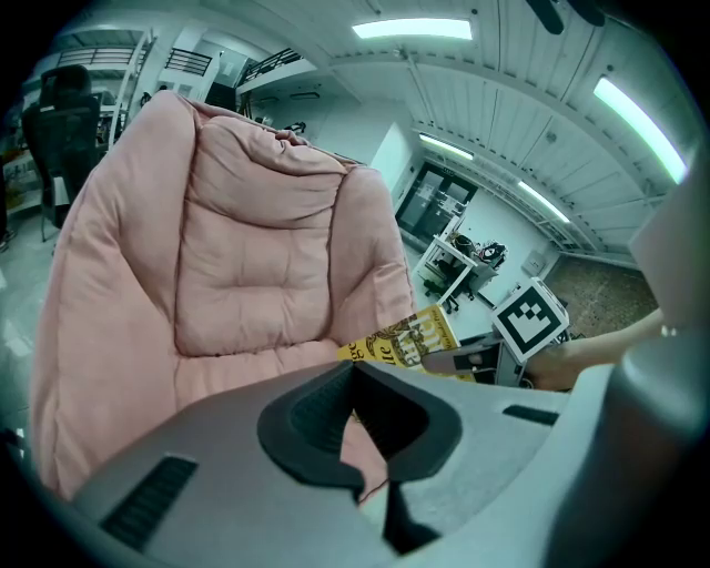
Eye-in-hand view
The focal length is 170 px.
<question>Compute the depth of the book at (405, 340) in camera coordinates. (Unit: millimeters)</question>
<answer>265 millimeters.</answer>
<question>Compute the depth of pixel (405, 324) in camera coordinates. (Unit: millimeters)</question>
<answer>272 millimeters.</answer>
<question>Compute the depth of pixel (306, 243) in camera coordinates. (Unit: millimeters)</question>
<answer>399 millimeters.</answer>
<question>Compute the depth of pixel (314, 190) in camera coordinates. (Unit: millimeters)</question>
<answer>380 millimeters.</answer>
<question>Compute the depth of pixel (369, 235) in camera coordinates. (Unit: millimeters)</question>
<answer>408 millimeters.</answer>
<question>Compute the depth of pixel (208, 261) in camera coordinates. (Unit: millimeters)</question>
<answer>258 millimeters.</answer>
